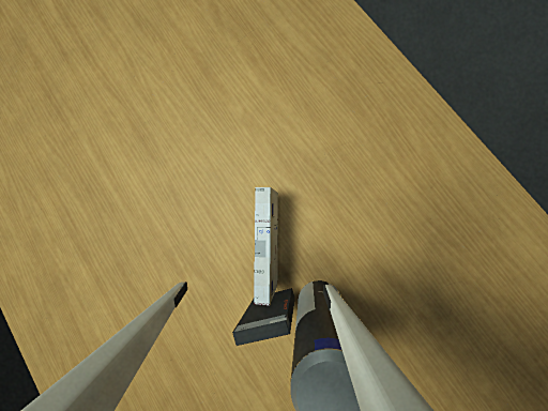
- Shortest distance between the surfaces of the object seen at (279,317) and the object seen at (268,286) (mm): 7
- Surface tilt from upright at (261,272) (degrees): 90
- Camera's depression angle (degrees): 81
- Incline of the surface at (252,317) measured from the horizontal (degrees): 90
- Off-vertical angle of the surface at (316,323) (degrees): 0
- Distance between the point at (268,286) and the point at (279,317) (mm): 30
